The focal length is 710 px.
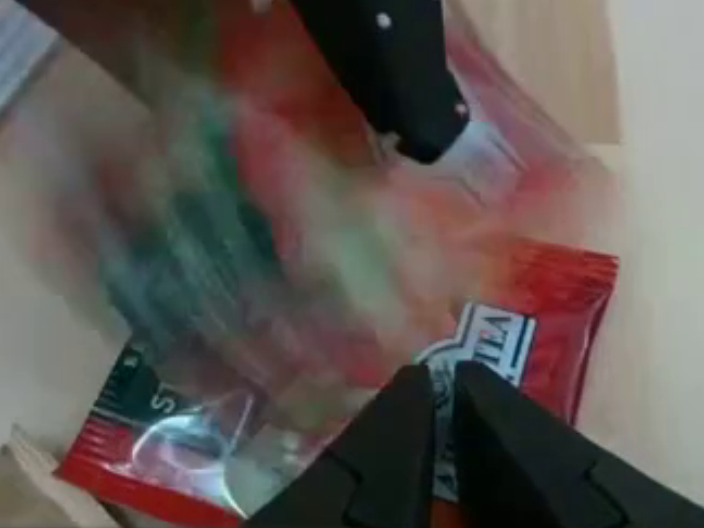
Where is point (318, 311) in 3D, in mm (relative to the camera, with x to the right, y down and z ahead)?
(-6, 9, 131)

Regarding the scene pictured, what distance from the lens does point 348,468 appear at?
0.070 meters

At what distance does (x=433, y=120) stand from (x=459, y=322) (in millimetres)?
37

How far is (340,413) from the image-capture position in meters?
0.123

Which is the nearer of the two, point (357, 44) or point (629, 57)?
point (357, 44)

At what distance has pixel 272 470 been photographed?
122 mm

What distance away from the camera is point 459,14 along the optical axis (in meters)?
0.152

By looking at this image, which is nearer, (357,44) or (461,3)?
(357,44)

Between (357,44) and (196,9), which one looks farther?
(196,9)

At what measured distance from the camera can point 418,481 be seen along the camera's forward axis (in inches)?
2.72

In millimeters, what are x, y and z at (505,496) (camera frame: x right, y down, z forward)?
(16, 25, 74)

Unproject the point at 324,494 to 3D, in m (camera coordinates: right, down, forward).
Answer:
(-0.002, 0.021, 0.065)

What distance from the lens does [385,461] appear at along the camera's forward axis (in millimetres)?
72

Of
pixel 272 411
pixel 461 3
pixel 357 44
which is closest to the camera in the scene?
pixel 357 44

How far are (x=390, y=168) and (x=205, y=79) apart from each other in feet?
0.137

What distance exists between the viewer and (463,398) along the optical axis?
9.3 centimetres

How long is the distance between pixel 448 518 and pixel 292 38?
93mm

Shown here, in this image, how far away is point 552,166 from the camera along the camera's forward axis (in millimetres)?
137

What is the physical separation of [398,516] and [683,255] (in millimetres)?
91

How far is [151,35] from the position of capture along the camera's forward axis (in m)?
0.137

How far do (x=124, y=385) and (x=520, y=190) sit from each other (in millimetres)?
84

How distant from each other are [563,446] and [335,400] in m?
0.056

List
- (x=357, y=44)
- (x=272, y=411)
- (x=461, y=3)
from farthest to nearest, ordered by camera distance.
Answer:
(x=461, y=3), (x=272, y=411), (x=357, y=44)
